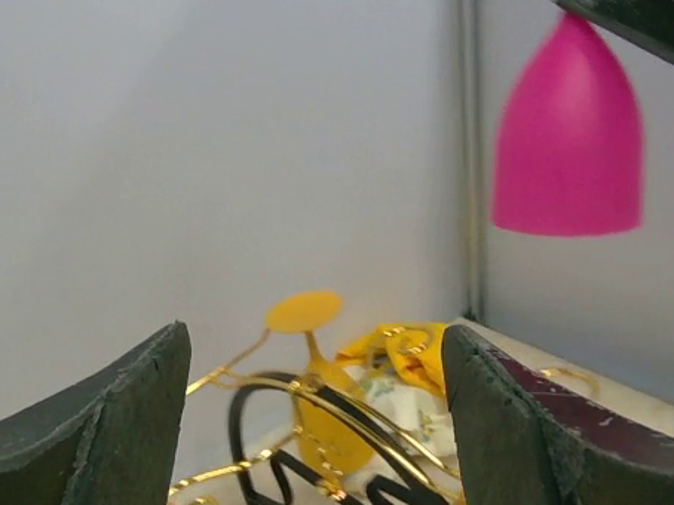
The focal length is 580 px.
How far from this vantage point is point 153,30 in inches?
22.76

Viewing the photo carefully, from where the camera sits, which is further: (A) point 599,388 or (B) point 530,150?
(A) point 599,388

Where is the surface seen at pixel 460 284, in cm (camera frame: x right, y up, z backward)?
(21.4, -5.6, -101.2)

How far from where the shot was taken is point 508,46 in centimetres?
81.2

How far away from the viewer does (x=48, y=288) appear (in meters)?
0.58

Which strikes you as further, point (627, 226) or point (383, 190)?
point (383, 190)

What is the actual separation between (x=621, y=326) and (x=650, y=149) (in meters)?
0.25

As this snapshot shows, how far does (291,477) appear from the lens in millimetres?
689

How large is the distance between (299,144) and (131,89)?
0.22 metres

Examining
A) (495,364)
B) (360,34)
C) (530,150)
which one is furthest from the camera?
(360,34)

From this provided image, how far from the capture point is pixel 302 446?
588 mm

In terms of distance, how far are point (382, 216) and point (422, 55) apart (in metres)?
0.23

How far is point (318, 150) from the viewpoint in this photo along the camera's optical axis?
0.75 meters

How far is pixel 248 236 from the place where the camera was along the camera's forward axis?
717 millimetres

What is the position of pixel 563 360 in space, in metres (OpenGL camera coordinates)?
(0.346, -0.165, -0.896)

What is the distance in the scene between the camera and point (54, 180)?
556 millimetres

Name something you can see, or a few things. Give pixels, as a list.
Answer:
- wine glass rack (336, 459)

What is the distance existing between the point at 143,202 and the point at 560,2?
459 millimetres
